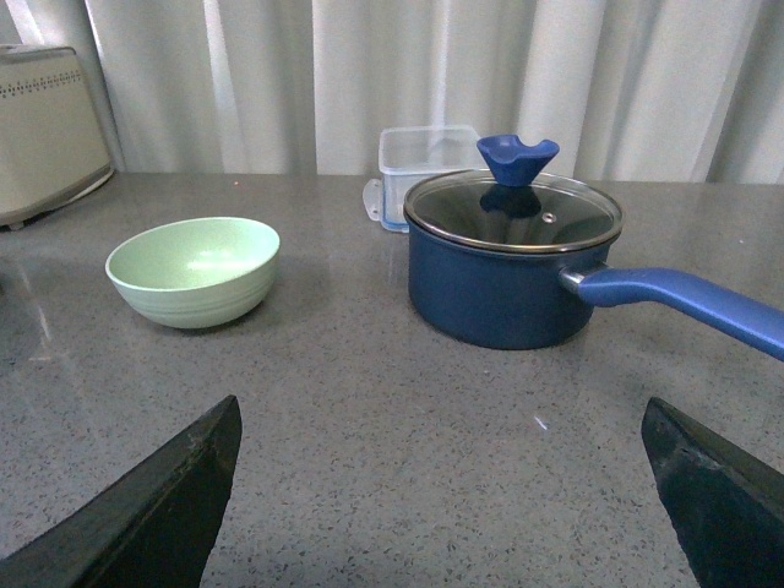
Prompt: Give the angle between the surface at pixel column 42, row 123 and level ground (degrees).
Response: 88

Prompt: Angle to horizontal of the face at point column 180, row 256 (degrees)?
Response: 65

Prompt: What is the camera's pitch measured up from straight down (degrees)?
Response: 59

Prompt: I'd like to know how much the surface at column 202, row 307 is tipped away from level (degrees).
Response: 74

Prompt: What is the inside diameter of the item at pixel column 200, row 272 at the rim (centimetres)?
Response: 13

